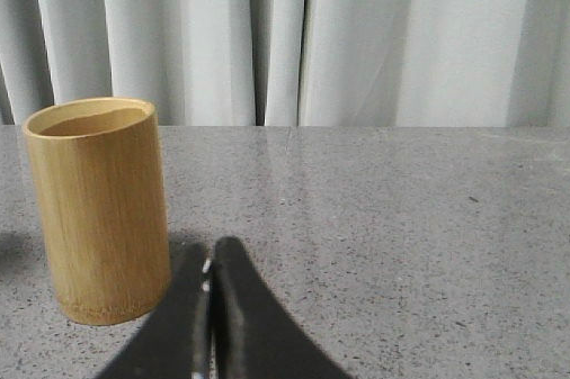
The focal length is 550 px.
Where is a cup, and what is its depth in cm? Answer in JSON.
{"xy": [94, 149], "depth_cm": 31.1}
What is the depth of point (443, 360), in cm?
30.8
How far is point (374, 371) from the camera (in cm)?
30.3
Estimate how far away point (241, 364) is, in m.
0.07
